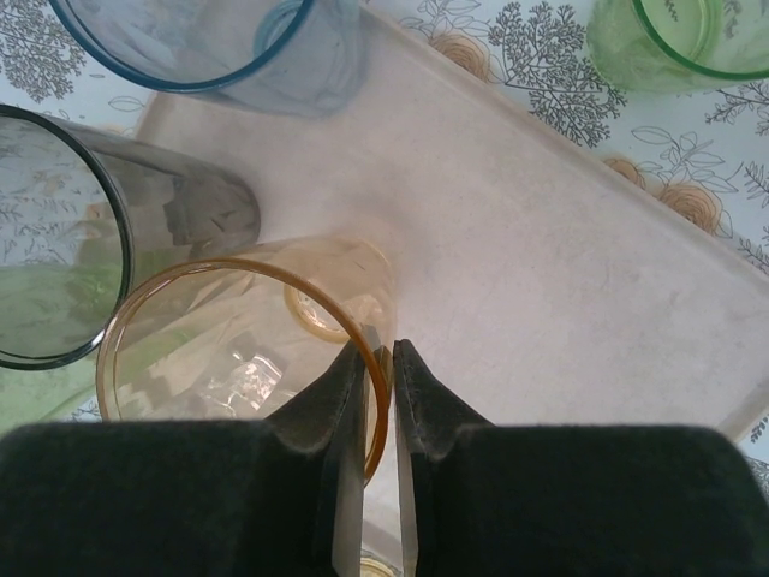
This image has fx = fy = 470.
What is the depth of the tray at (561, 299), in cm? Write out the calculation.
True size ≈ 31.2 cm
Edges: (290, 116), (746, 428)
Size in the image = √((746 − 290)² + (428 − 116)²) = 553 px
Depth = focal length × true size / size in the image = 470 × 31.2 / 553 = 26.5 cm
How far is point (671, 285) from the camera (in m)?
0.259
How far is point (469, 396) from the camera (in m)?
0.095
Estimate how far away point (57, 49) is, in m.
0.274
